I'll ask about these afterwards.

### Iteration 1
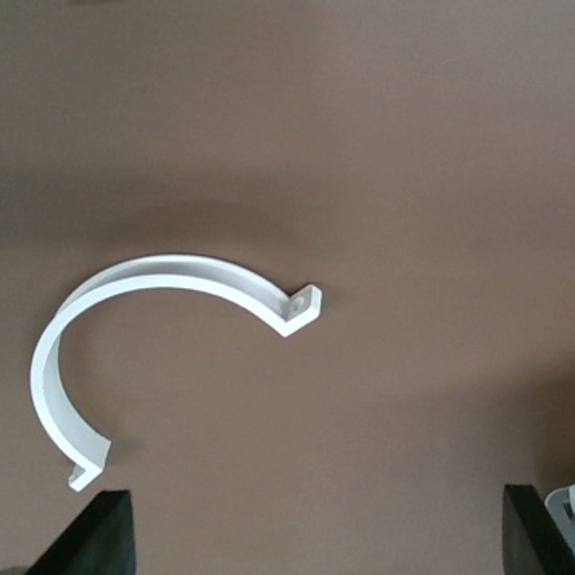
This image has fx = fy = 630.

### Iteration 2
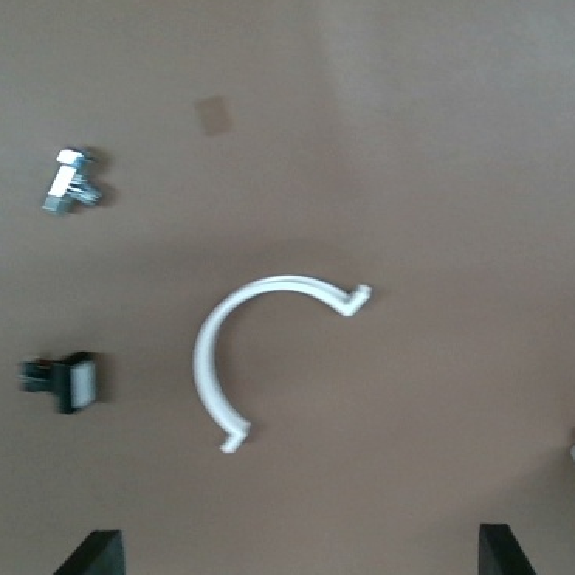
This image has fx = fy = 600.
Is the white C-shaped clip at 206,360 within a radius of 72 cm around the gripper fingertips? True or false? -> true
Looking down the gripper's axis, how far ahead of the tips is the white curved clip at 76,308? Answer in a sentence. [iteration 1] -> Along where the gripper points, the separation between its tips and the white curved clip at 76,308 is 16.6 cm.
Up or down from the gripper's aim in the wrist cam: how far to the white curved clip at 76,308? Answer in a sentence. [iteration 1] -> In the wrist view, the vertical jog that puts the tool tip in line with the white curved clip at 76,308 is 2.4 cm up.
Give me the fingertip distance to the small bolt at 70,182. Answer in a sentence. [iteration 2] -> Measured at the fingertips, my distance to the small bolt at 70,182 is 43.0 cm.
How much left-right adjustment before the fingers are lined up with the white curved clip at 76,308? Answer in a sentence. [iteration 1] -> Relative to the jaws, the side-to-side position of the white curved clip at 76,308 is 14.0 cm left.
